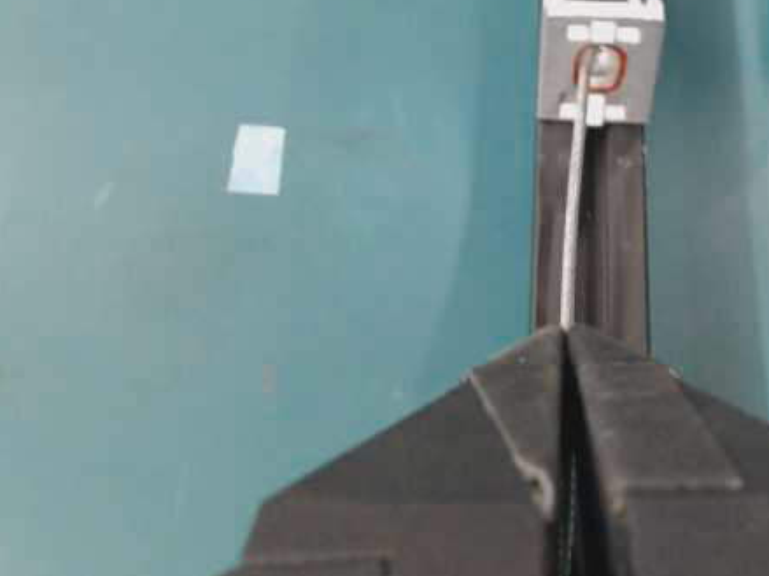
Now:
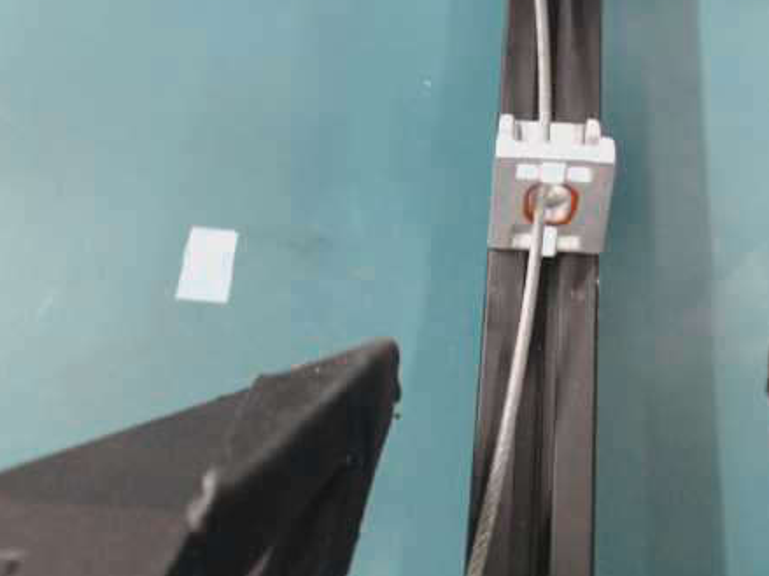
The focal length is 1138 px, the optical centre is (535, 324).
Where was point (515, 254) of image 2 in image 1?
[562, 125]
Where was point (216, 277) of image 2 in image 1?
[266, 171]
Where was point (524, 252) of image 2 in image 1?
[570, 124]
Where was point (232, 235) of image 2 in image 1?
[278, 132]
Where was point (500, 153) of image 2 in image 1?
[551, 13]
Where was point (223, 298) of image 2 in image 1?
[274, 190]
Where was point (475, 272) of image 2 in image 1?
[517, 159]
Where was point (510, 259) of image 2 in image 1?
[558, 130]
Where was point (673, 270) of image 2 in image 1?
[710, 157]
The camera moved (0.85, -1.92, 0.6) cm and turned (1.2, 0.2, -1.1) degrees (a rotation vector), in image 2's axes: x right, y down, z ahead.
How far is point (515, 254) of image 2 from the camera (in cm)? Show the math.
In image 1: (562, 125)
Lens distortion: small
With the camera's turn undone = (562, 125) rotated by (-1.2, -0.2, 1.1) degrees = (562, 150)
Disparity in y = 150 - 254 = -104 px
Pixels from centre = 150 - 324 = -174 px
Depth = (focal length · move down - pixels from centre · move ahead) / disparity = (1138 · (-1.92) - (-174) · 0.6) / (-104) = (-2184.96 - (-104.4)) / (-104) = -2080.56 / (-104) = 20.0 cm
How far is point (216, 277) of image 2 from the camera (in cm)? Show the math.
In image 1: (266, 171)
Lens distortion: small
With the camera's turn undone = (266, 171) rotated by (-1.2, -0.2, 1.1) degrees = (265, 190)
Disparity in y = 190 - 277 = -87 px
Pixels from centre = 190 - 324 = -134 px
Depth = (focal length · move down - pixels from centre · move ahead) / disparity = (1138 · (-1.92) - (-134) · 0.6) / (-87) = (-2184.96 - (-80.4)) / (-87) = -2104.56 / (-87) = 24.2 cm
